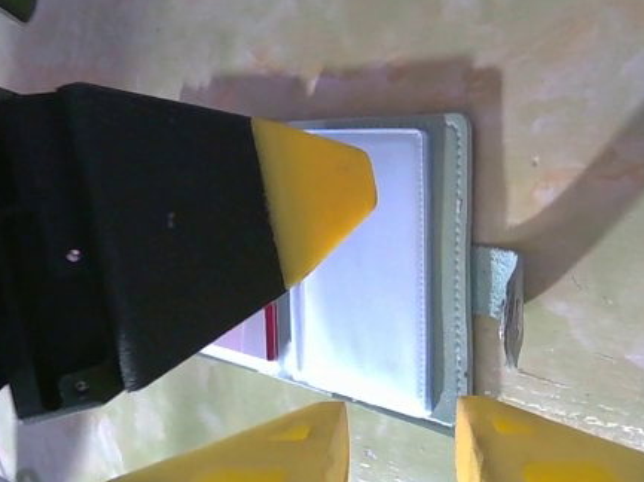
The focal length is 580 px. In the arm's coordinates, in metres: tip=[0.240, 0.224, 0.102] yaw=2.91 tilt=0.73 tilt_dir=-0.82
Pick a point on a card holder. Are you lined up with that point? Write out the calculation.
Card holder: pixel (387, 259)
Spot straight below the gripper: (589, 310)
Offset right in the picture ≈ -0.064 m
Offset up in the picture ≈ 0.012 m
Picture right, in the arm's axes = (cos(yaw), sin(yaw)) = (cos(2.91), sin(2.91)) = (-0.973, 0.230)
Picture up, in the arm's axes = (-sin(yaw), cos(yaw)) = (-0.230, -0.973)
Move = offset right * picture right + offset up * picture up = -0.064 * (-0.973, 0.230) + 0.012 * (-0.230, -0.973) = (0.060, -0.026) m
Goal = tip + move = (0.240, 0.224) + (0.060, -0.026) = (0.300, 0.198) m
Distance to move = sqrt(0.060^2 + (-0.026)^2) = 0.065 m
Lined up (within 0.02 m)? 0.065 >= 0.02, so no
